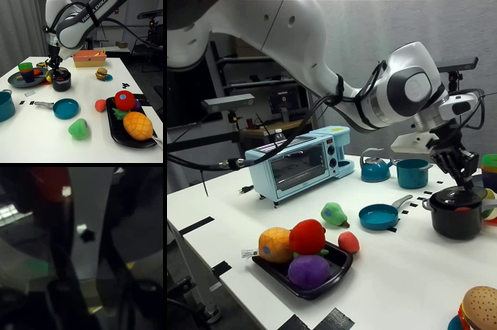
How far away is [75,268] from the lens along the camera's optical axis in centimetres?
16.7

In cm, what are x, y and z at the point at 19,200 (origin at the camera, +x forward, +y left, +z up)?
(16.6, 2.8, 2.1)

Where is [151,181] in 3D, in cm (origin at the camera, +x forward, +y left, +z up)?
(16.3, -2.8, 2.8)

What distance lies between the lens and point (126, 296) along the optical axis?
0.434 feet

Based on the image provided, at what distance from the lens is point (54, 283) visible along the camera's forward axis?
0.132m

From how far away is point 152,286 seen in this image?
0.443ft

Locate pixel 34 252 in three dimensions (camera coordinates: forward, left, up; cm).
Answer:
(18.2, 2.3, -0.2)

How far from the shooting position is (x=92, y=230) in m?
0.163

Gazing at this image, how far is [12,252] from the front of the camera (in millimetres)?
182

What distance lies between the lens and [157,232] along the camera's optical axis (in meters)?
0.179

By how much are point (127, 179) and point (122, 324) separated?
5.9 centimetres

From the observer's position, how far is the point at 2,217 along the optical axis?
171mm

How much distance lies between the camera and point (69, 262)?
15.0 cm
